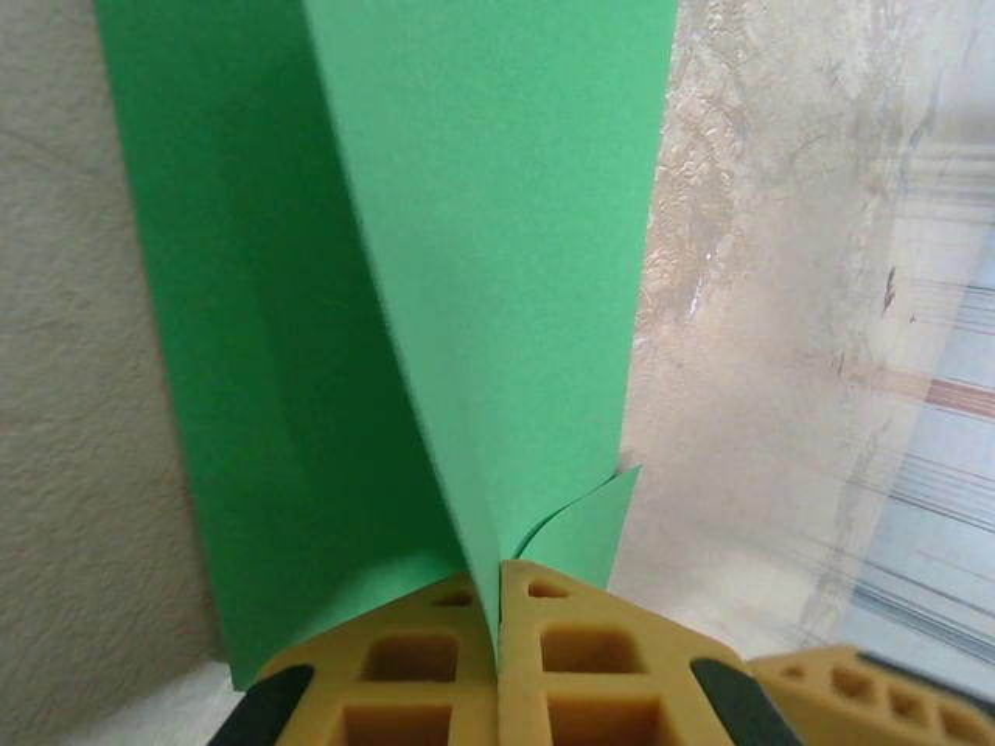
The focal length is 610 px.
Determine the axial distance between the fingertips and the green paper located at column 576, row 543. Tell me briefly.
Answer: Approx. 0.043 m.
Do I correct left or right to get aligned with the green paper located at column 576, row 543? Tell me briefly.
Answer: Right for the green paper located at column 576, row 543.
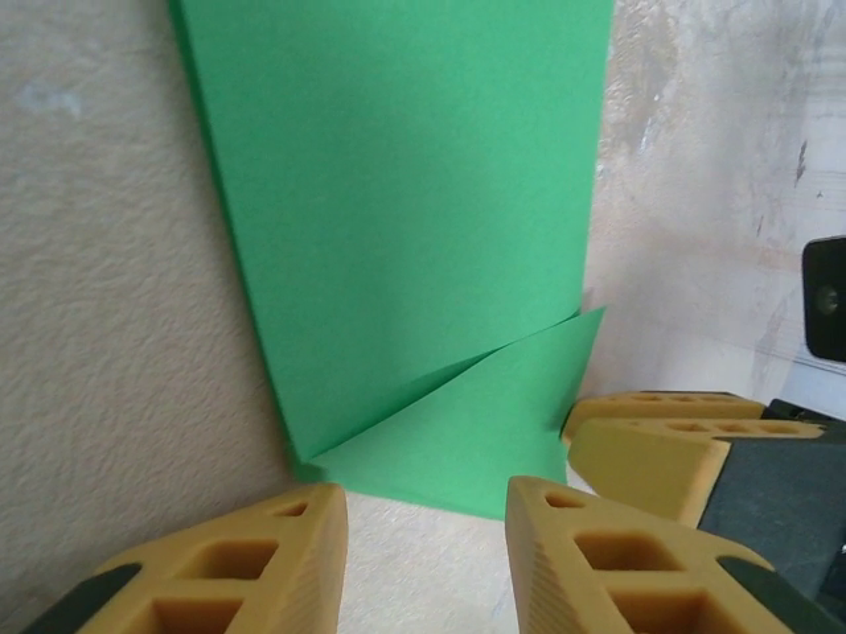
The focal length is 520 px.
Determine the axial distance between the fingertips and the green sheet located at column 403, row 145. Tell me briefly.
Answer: Approx. 0.025 m.
